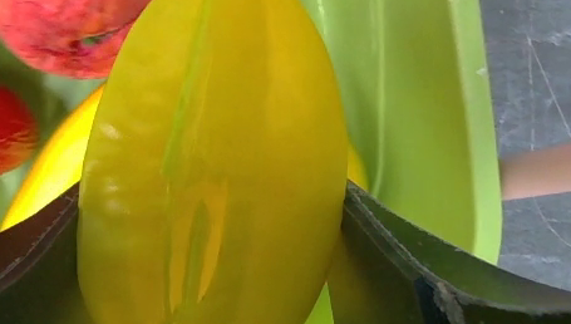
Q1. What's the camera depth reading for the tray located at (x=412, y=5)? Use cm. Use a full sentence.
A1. Measured from the camera, the tray located at (x=412, y=5) is 18 centimetres away.

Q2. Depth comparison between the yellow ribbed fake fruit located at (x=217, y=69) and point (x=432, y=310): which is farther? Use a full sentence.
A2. Between the yellow ribbed fake fruit located at (x=217, y=69) and point (x=432, y=310), the one lying at greater depth is the yellow ribbed fake fruit located at (x=217, y=69).

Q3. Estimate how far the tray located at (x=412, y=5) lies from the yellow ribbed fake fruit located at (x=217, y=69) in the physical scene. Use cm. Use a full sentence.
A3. Going straight from the yellow ribbed fake fruit located at (x=217, y=69) to the tray located at (x=412, y=5) covers 10 centimetres.

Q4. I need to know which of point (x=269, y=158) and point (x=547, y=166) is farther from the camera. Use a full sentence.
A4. Between point (x=269, y=158) and point (x=547, y=166), the more distant from the lens is point (x=547, y=166).

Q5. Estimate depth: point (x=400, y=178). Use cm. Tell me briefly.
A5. The camera depth at point (x=400, y=178) is 21 centimetres.

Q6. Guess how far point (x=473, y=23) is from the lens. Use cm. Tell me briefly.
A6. Point (x=473, y=23) lies at roughly 16 centimetres from the camera.

